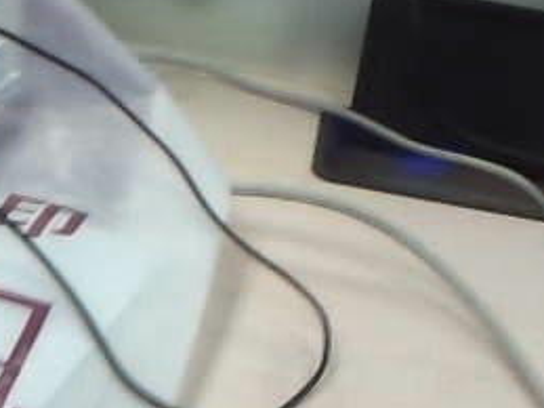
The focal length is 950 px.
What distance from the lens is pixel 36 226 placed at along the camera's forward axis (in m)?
0.39

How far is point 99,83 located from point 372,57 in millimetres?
221

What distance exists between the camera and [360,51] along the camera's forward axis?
66.4 cm

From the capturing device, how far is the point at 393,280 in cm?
45.8

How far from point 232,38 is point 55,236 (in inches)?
12.54

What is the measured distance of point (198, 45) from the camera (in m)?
0.68

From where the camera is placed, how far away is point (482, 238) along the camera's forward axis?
20.03 inches

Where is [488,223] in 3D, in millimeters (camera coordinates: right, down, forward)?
(120, 11, 525)

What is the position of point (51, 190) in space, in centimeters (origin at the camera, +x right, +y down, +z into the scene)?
(-9.7, -0.6, 42.3)

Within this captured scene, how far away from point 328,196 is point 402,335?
123 millimetres

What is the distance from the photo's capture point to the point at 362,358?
0.40 m

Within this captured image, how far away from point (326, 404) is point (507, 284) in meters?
0.14

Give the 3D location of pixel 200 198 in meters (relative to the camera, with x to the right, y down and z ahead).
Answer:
(-0.031, -0.002, 0.419)

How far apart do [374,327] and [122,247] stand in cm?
11.6

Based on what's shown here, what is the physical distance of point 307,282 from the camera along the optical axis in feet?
1.46

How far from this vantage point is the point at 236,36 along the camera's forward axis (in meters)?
0.67

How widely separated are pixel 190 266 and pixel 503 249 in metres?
0.19

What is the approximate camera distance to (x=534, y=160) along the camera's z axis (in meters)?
0.60

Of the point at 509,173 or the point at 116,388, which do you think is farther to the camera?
the point at 509,173
